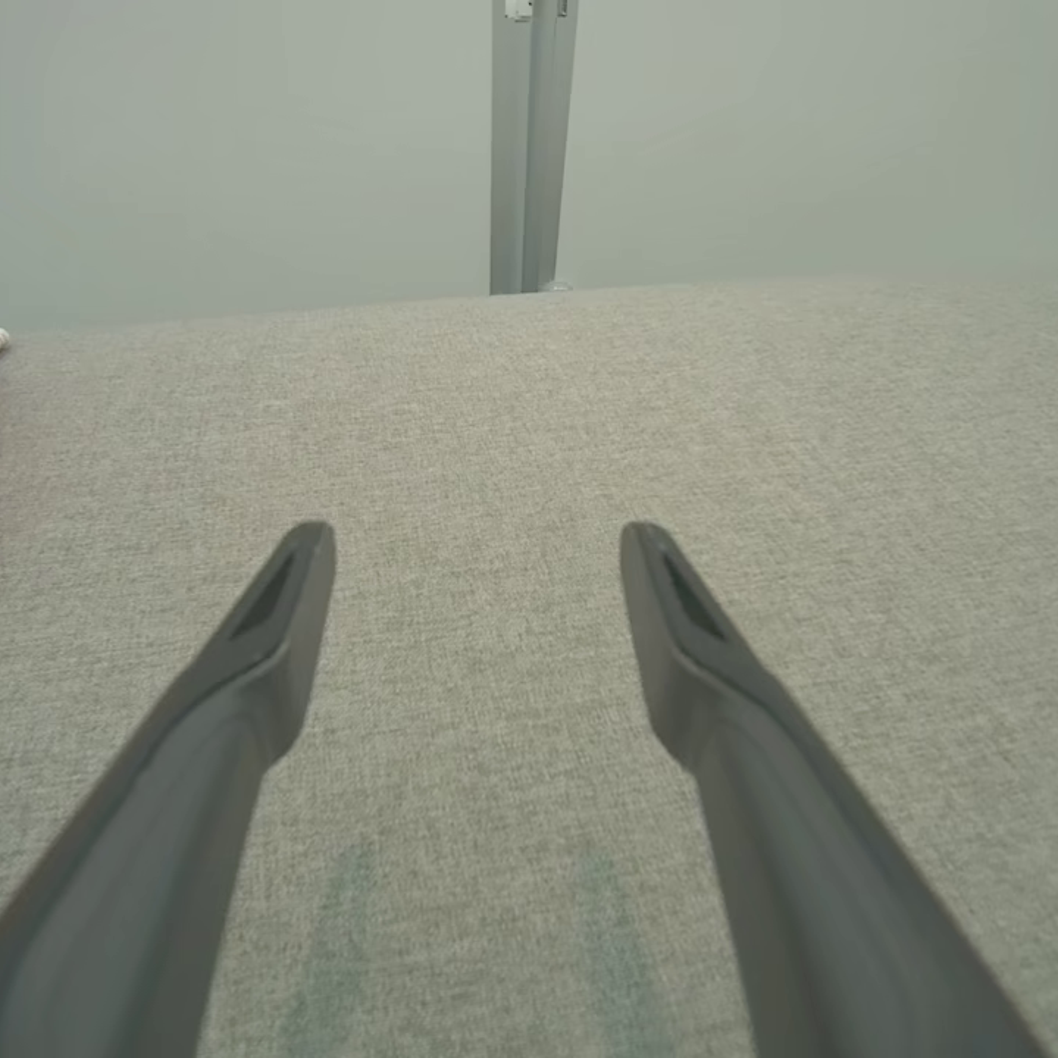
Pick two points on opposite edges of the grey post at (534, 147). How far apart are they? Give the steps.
True size ~ 5.8 cm
Edge pixels: (491, 147), (566, 148)
Size in the image = sqrt((566 - 491)**2 + (148 - 147)**2) = 75 px
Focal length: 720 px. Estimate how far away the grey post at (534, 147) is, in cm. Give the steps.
Depth = focal length * true size / size in the image = 720 * 5.8 / 75 = 55.7 cm
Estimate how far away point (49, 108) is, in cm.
48.2
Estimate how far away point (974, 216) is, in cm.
66.7
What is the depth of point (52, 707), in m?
0.169
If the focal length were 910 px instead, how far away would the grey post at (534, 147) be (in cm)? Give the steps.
Depth = focal length * true size / size in the image = 910 * 5.8 / 75 = 70.4 cm
